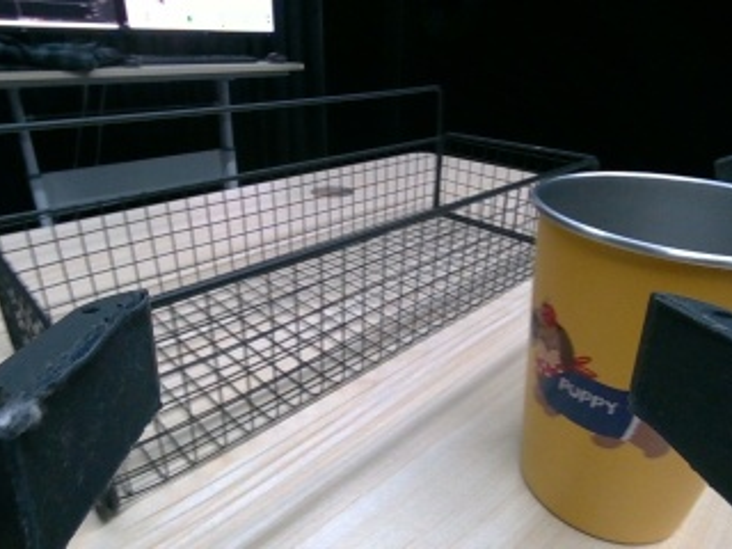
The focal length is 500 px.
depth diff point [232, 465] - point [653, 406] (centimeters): 11
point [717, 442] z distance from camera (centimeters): 8
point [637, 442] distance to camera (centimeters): 15
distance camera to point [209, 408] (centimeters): 23
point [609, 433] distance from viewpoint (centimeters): 15
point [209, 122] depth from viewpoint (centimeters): 226
